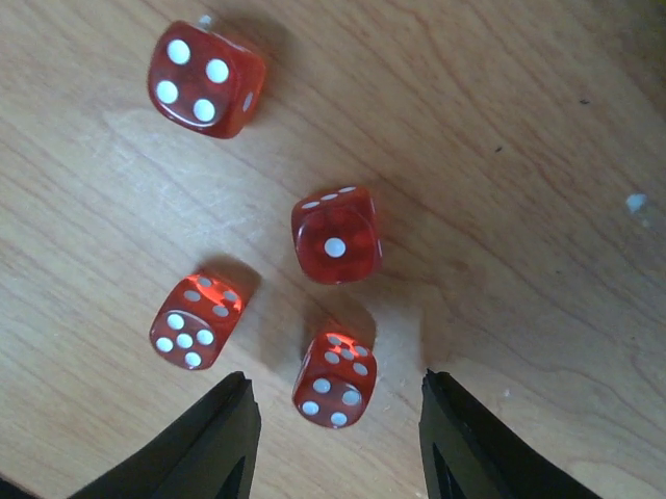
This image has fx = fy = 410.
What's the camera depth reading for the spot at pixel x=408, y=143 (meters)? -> about 0.084 meters
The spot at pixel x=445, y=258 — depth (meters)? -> about 0.092 meters
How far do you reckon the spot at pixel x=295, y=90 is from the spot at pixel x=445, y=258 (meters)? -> about 0.049 meters
